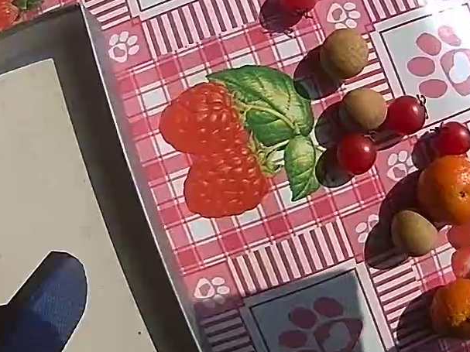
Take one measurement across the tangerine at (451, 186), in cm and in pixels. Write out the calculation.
Actual size ≈ 3.7 cm
Endpoints: (451, 155), (451, 223)
Apparent size = 223 - 155 = 68 px
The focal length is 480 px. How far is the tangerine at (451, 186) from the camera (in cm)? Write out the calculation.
Distance = focal length × actual size / apparent size = 480 × 3.7 / 68 = 26.1 cm
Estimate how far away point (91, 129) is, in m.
0.264
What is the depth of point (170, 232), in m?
0.263
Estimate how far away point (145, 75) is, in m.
0.272
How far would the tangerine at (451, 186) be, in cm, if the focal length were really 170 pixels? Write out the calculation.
Distance = focal length × actual size / apparent size = 170 × 3.7 / 68 = 9.2 cm
